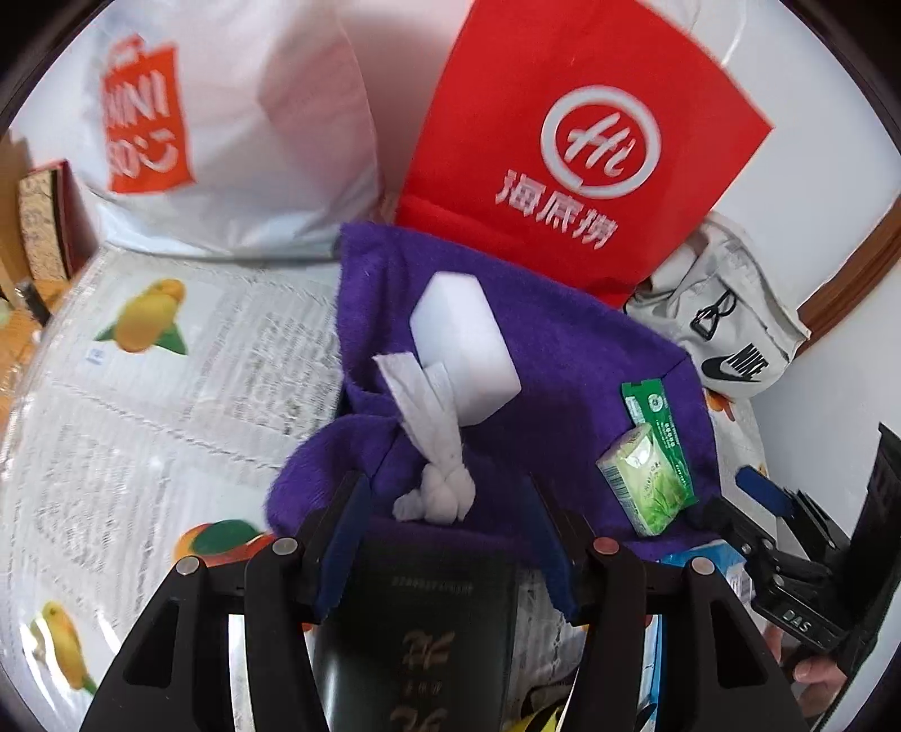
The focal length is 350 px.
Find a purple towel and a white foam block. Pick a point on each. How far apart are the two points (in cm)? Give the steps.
Purple towel: at (574, 349), depth ≈ 28.4 cm
White foam block: at (455, 329), depth ≈ 18.4 cm
Difference in the image plane ≈ 10.6 cm
Depth difference = 28.4 - 18.4 = 10.0 cm
Distance = √(difference in the image plane² + depth difference²) = √(10.6² + 10.0²) = 14.6 cm
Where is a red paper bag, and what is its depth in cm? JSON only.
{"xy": [583, 135], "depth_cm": 16.7}
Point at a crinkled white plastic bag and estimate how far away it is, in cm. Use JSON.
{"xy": [230, 133], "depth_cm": 10.6}
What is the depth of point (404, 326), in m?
0.226
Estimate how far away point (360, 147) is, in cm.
18.5
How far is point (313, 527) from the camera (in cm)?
8.4
